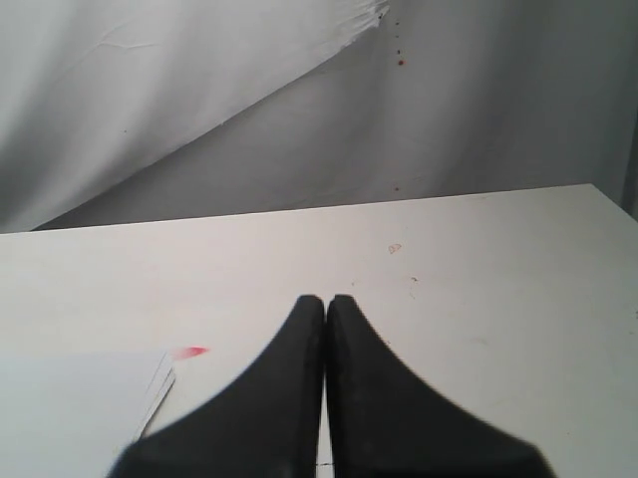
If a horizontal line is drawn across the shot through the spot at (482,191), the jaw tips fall below it.
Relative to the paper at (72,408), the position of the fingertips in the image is higher.
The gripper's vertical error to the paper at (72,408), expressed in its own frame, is 207 millimeters down.
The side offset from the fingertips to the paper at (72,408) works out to 196 millimeters to the left.
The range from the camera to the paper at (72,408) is 397 millimeters.
